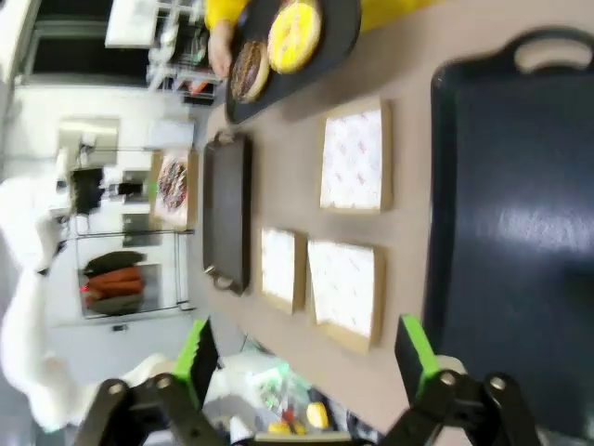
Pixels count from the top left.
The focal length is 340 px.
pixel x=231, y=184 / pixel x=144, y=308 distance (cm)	365.5
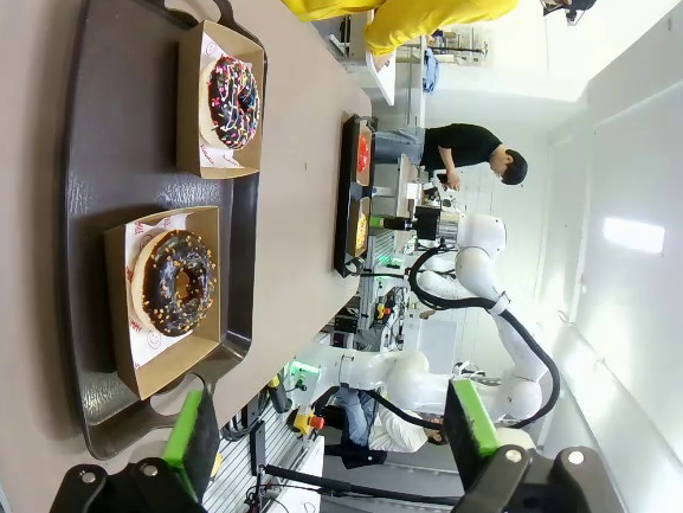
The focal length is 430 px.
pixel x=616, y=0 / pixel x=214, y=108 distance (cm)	401.0
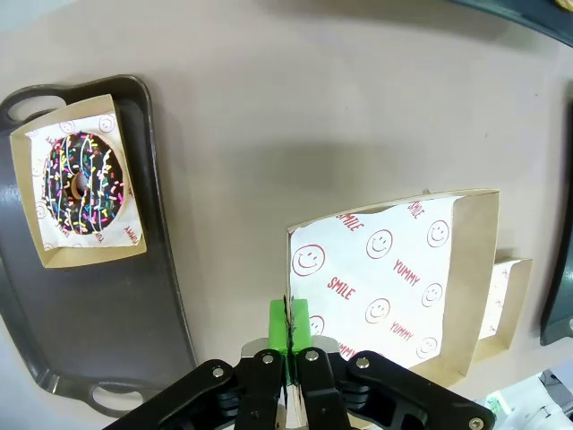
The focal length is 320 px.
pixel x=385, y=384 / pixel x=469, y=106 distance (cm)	30.4
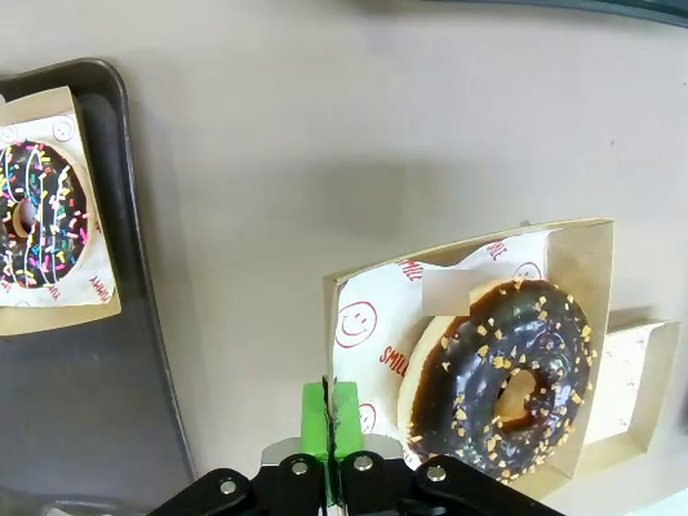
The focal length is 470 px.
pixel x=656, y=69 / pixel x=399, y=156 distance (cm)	22.6
